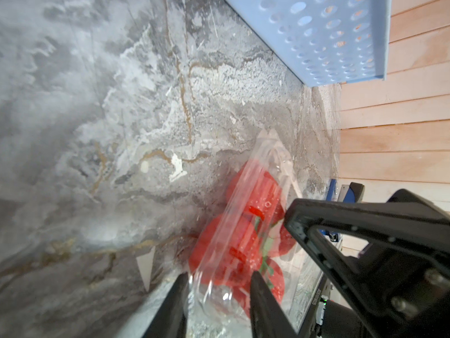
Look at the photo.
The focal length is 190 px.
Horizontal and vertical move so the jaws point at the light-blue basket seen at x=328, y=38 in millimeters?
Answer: 85 mm right; 109 mm up.
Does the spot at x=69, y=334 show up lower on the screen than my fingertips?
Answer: Yes.
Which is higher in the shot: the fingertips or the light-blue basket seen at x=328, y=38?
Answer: The light-blue basket seen at x=328, y=38.
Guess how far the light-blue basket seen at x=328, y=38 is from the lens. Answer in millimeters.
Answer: About 147 mm.
